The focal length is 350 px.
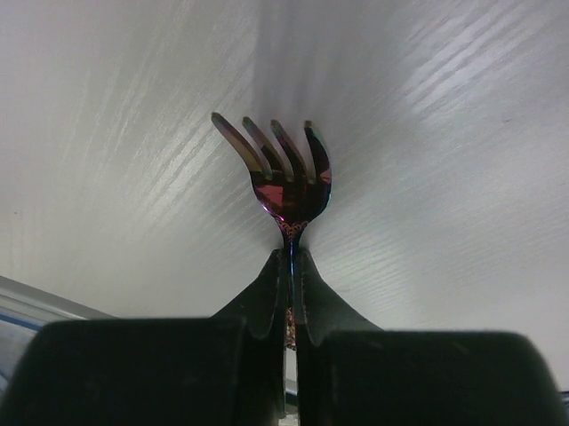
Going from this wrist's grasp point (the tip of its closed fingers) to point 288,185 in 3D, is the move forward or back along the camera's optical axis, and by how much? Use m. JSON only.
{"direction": "back", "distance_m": 0.037}

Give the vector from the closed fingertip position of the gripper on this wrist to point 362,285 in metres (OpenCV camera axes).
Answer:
(0.034, 0.015, 0.014)

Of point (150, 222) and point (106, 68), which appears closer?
point (106, 68)

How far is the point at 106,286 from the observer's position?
211 millimetres

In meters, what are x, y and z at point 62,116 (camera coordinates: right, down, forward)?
(-0.072, -0.031, 0.109)

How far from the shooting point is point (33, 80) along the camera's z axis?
0.10 m

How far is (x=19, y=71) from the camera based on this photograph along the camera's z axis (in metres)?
0.10

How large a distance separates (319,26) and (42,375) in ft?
0.26

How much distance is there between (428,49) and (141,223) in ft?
0.42

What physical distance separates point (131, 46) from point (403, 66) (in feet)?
0.22

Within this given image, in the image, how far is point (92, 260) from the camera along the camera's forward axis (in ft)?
0.61

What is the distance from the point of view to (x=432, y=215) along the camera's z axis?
0.391 ft

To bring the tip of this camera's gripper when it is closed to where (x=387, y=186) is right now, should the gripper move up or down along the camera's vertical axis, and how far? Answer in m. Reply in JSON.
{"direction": "up", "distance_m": 0.028}

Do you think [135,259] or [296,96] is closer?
[296,96]

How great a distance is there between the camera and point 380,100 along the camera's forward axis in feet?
0.29

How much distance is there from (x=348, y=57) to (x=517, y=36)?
36 millimetres

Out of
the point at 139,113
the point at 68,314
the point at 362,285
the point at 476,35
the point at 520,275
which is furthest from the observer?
the point at 68,314

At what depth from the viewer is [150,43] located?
8.6 centimetres

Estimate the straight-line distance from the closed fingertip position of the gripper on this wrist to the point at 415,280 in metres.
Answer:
0.06

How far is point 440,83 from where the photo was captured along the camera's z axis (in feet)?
0.27

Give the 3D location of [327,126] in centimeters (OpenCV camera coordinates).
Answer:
(1.1, -2.5, 9.8)

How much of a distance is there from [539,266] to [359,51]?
11.2 centimetres

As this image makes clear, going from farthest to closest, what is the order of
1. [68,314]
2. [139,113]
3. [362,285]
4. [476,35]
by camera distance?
[68,314] → [362,285] → [139,113] → [476,35]

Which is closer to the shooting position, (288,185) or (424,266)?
(288,185)

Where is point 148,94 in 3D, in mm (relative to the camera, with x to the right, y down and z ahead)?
(-40, -34, 98)

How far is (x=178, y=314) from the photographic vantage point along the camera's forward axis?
0.23m

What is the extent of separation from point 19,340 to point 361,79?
1.294ft
